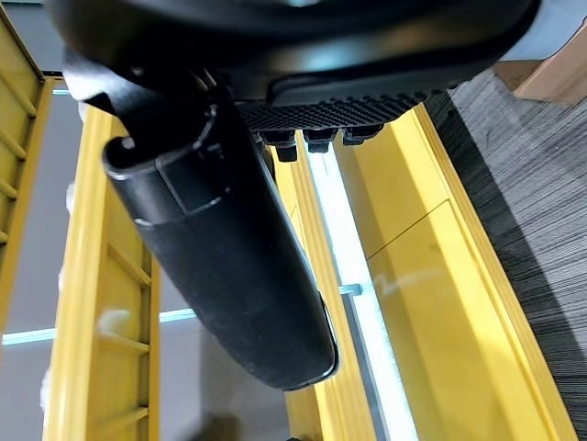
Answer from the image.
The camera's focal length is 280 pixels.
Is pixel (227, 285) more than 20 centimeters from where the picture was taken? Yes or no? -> No.
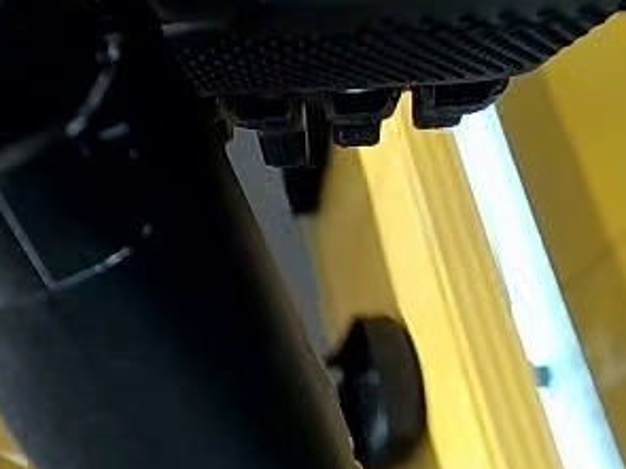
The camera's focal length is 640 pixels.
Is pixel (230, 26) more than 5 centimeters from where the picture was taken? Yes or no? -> Yes.
